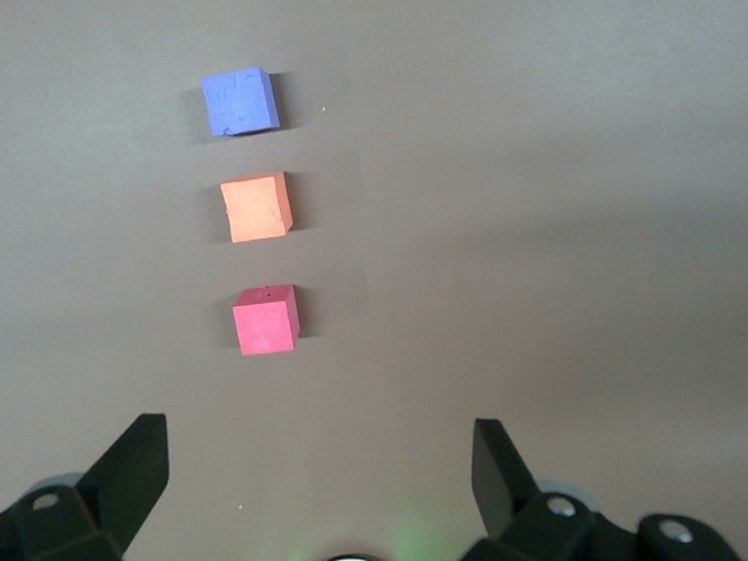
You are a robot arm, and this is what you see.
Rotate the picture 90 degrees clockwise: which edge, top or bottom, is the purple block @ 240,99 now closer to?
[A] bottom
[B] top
B
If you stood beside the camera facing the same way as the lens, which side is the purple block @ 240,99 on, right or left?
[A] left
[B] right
A
